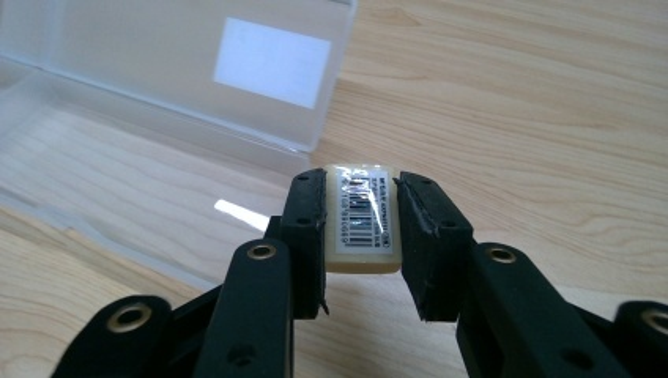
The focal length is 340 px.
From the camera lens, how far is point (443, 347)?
0.132m

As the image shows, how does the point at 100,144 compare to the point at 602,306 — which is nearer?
the point at 602,306

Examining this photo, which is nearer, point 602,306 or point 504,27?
point 602,306

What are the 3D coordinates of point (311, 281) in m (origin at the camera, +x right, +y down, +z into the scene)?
(-0.005, 0.022, 0.080)

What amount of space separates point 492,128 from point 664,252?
0.319ft

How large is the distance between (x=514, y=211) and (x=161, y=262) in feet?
0.545

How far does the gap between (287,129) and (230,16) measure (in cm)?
6.1

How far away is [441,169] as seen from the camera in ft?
0.594

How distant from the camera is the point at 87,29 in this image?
0.186m

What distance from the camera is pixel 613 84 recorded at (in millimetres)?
223

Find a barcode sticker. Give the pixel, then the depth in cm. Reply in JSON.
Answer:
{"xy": [363, 218], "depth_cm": 9.7}

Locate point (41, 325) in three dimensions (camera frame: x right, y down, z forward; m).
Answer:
(-0.115, 0.054, 0.134)

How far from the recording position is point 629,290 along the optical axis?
146mm

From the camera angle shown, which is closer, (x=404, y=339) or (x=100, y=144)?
(x=404, y=339)

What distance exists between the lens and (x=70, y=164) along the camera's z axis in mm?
179

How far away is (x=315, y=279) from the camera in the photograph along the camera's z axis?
0.080 meters

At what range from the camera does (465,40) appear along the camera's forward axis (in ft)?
0.816

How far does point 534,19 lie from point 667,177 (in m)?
0.155

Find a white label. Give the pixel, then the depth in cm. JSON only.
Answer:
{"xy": [271, 60], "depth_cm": 16.2}
